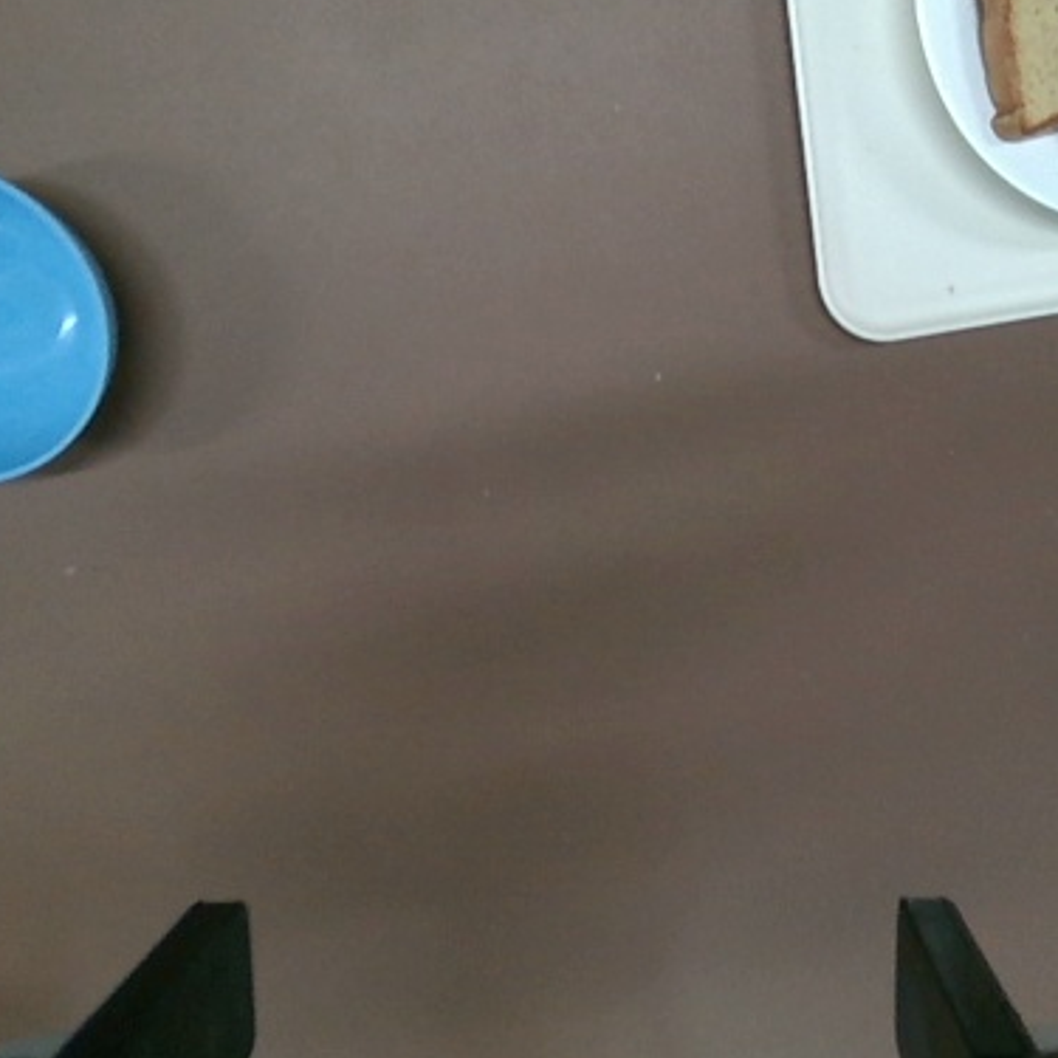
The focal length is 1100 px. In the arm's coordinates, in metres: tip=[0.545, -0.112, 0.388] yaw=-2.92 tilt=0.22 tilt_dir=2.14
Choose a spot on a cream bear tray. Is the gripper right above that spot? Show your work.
Cream bear tray: pixel (929, 244)
Going straight down, the gripper lands at: (564, 410)
Offset right in the image ≈ 0.179 m
Offset up in the image ≈ 0.075 m
Image right, in the arm's axes = (cos(yaw), sin(yaw)) = (cos(-2.92), sin(-2.92)) = (-0.976, -0.220)
Image up, in the arm's axes = (-sin(yaw), cos(yaw)) = (0.220, -0.976)
Move = offset right * image right + offset up * image up = 0.179 * (-0.976, -0.220) + 0.075 * (0.220, -0.976) = (-0.158, -0.113) m
New position = tip + move = (0.545, -0.112) + (-0.158, -0.113) = (0.387, -0.225) m
Distance to move = sqrt((-0.158)^2 + (-0.113)^2) = 0.194 m
Lined up (within 0.02 m)? 0.194 >= 0.02, so no
